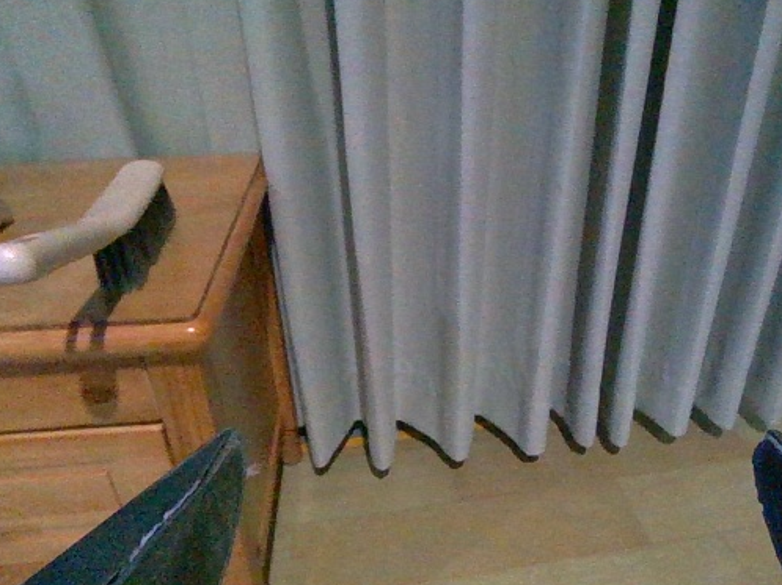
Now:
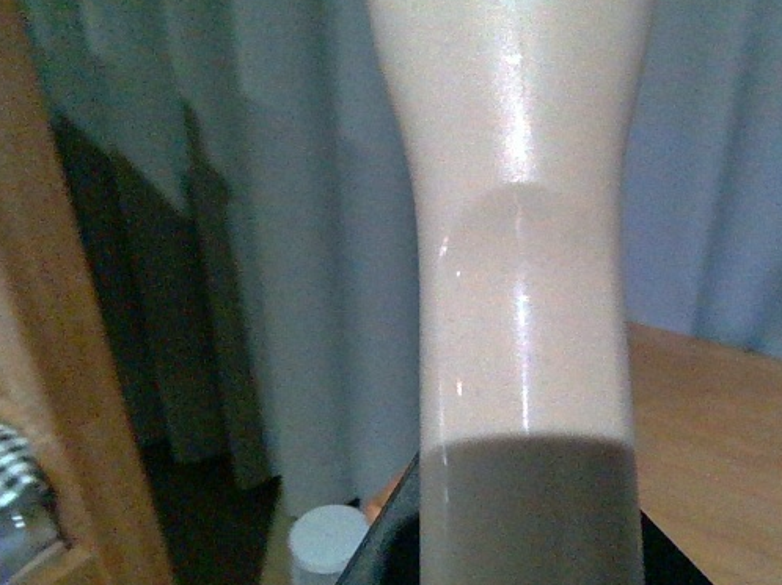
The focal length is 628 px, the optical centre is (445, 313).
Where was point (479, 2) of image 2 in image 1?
out of view
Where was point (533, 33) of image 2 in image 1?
out of view
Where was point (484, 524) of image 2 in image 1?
moved
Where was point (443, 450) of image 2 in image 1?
moved
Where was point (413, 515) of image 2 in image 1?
on the gripper
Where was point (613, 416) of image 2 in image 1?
moved
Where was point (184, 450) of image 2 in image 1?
hidden
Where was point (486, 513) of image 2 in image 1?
moved
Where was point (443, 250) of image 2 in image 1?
out of view
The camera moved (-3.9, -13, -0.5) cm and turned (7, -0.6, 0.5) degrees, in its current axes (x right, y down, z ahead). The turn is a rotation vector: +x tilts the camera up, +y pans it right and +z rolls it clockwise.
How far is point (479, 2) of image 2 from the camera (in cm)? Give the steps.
Same point in image 1: out of view, so can't triangulate
Estimated depth: about 7.5 cm
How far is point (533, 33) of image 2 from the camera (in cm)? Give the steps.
Same point in image 1: out of view, so can't triangulate
Estimated depth: about 7.3 cm
